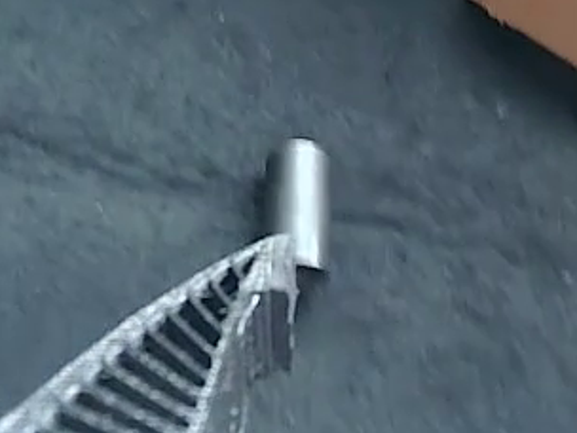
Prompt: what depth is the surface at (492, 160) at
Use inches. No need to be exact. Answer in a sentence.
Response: It's about 11 inches away.

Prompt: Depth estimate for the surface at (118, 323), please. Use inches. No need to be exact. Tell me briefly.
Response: Roughly 8 inches from the viewpoint.

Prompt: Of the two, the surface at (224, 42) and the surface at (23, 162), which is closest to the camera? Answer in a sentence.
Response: It's the surface at (23, 162).

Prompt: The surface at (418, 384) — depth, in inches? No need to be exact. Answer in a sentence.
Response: The camera is 9 inches from the surface at (418, 384).

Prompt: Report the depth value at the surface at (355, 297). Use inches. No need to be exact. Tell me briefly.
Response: 9 inches from the camera.

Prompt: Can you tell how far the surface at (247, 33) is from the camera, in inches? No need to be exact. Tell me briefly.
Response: 10 inches.

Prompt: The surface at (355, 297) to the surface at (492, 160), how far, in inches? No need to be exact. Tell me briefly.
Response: Around 3 inches, point to point.

